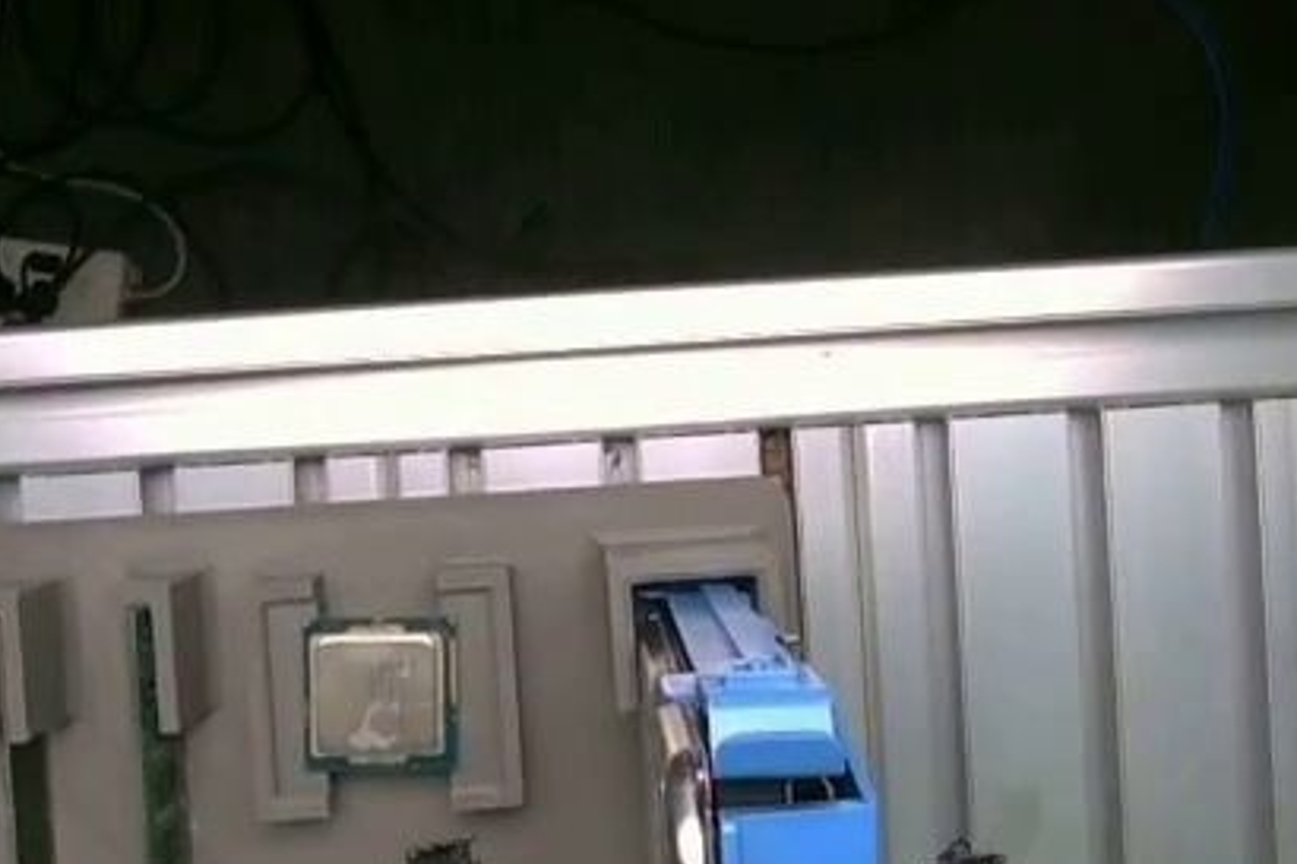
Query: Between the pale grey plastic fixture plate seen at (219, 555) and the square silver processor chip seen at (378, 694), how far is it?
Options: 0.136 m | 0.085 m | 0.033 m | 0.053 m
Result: 0.053 m
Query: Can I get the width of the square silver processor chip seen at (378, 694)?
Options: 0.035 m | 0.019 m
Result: 0.035 m
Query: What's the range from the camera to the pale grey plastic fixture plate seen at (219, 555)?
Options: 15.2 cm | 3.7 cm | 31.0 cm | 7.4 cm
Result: 31.0 cm
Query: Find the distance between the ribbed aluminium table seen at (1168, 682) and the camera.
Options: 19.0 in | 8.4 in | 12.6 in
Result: 12.6 in
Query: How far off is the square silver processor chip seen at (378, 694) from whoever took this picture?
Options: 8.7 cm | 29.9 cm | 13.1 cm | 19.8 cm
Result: 29.9 cm
